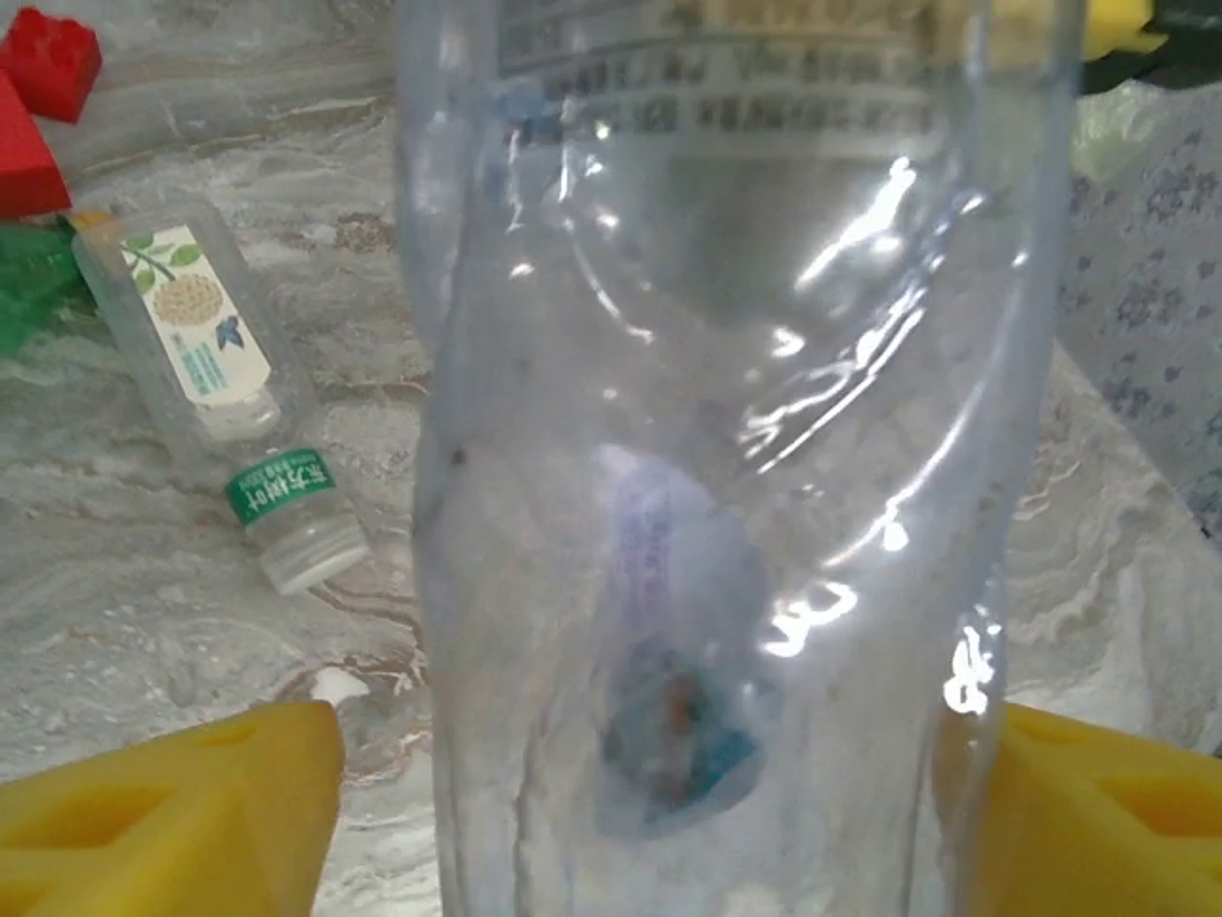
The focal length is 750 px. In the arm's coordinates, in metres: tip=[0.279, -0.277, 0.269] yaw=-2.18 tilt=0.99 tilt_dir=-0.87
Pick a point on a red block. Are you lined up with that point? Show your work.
Red block: pixel (48, 58)
Going straight down, the gripper lands at: (405, 825)
Gap right in the picture ~ -0.216 m
Gap up in the picture ~ 0.326 m
Picture right, in the arm's axes = (cos(yaw), sin(yaw)) = (cos(-2.18), sin(-2.18)) = (-0.572, -0.820)
Picture up, in the arm's axes = (-sin(yaw), cos(yaw)) = (0.820, -0.572)
Move = gap right * picture right + gap up * picture up = -0.216 * (-0.572, -0.820) + 0.326 * (0.820, -0.572) = (0.391, -0.009) m
Target = tip + move = (0.279, -0.277) + (0.391, -0.009) = (0.670, -0.286) m
Distance to move = sqrt(0.391**2 + (-0.009)**2) = 0.391 m
Lined up (within 0.02 m)? 0.391 >= 0.02, so no
